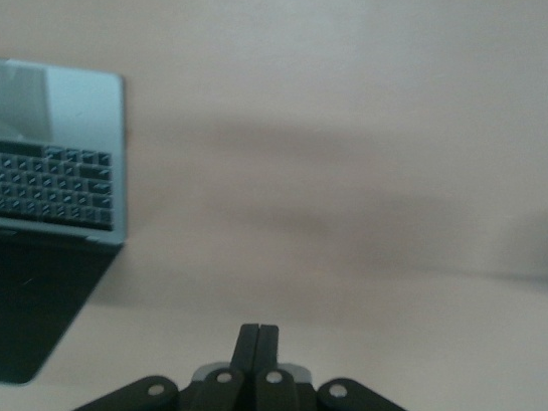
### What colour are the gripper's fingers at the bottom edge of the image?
The gripper's fingers are black.

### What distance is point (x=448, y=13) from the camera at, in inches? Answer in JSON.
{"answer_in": 16.1}

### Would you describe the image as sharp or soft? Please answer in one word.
Soft

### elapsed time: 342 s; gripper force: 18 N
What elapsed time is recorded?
342 seconds

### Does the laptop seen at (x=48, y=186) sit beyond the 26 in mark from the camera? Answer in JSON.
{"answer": false}

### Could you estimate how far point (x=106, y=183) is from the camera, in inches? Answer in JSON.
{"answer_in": 18.9}

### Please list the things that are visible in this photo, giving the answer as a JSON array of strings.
["laptop", "black gripper", "pale surface"]

